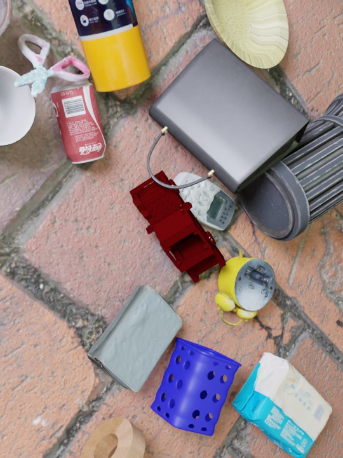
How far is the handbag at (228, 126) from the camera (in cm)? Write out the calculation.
Endpoints: (180, 72), (276, 162)
Physical span ≈ 17.9 cm
Span in pixels = √((276 - 180)² + (162 - 72)²) = 132 px
Focal length ≈ 580 px
Distance from the camera = focal length · physical span / span in pixels = 580 · 17.9 / 132 = 78.7 cm
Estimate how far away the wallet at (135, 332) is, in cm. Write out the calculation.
Endpoints: (166, 301), (110, 376)
Physical span ≈ 13.1 cm
Span in pixels = √((166 - 110)² + (376 - 301)²) = 94 px
Distance from the camera = focal length · physical span / span in pixels = 580 · 13.1 / 94 = 80.8 cm
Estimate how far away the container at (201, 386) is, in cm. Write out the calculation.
Endpoints: (210, 348), (178, 428)
Physical span ≈ 12.9 cm
Span in pixels = √((210 - 178)² + (428 - 348)²) = 86 px
Distance from the camera = focal length · physical span / span in pixels = 580 · 12.9 / 86 = 87.0 cm
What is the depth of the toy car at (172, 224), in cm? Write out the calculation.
Endpoints: (143, 181), (205, 271)
Physical span ≈ 15.4 cm
Span in pixels = √((205 - 143)² + (271 - 181)²) = 109 px
Distance from the camera = focal length · physical span / span in pixels = 580 · 15.4 / 109 = 81.9 cm
